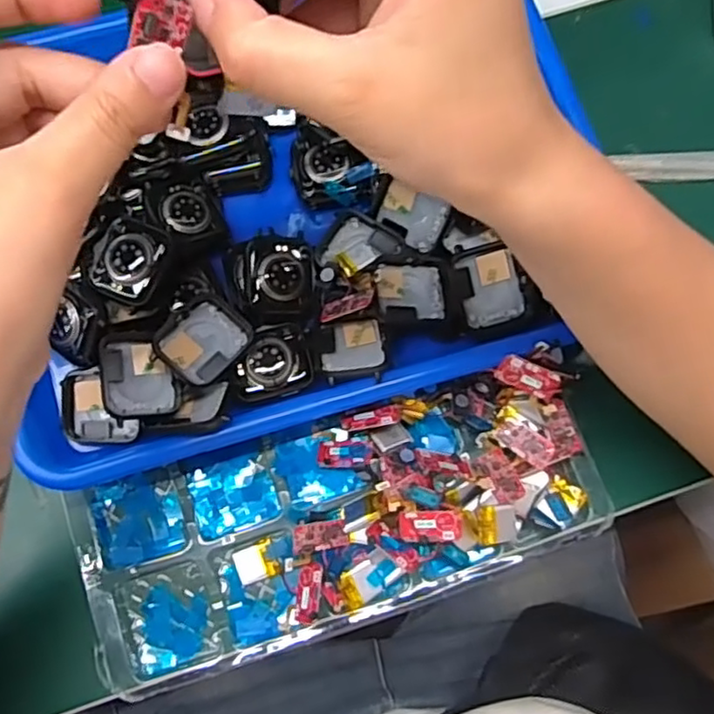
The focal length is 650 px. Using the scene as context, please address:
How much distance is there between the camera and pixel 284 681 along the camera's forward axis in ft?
1.585

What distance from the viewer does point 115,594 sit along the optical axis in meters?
0.309

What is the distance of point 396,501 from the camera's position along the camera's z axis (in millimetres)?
315

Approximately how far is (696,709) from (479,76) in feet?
1.207

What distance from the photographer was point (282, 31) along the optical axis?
0.576 feet

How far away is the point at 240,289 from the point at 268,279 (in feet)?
0.055

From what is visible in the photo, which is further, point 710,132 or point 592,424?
point 710,132

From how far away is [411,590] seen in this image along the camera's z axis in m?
0.318

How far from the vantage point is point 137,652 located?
0.305m

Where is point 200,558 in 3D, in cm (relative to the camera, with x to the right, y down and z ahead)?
(-7.8, 10.0, 31.1)

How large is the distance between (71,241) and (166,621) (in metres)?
0.221

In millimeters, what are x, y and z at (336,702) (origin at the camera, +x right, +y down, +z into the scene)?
(-16, 254, 464)

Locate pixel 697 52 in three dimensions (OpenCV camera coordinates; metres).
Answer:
(0.203, -0.182, 0.424)

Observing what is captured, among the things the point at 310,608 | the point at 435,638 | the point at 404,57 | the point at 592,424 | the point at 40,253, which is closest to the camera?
the point at 40,253

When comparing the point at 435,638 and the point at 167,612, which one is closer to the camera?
the point at 167,612

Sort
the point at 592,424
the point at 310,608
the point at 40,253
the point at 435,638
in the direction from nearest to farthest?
the point at 40,253
the point at 310,608
the point at 592,424
the point at 435,638

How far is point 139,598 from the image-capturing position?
0.315 m

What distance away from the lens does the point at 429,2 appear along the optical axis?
6.84 inches

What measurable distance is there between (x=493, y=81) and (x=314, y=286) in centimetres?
17.0

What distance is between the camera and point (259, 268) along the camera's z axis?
33.2cm

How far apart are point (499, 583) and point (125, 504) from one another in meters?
0.329

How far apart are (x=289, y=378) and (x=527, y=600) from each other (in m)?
0.322

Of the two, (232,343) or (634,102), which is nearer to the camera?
(232,343)
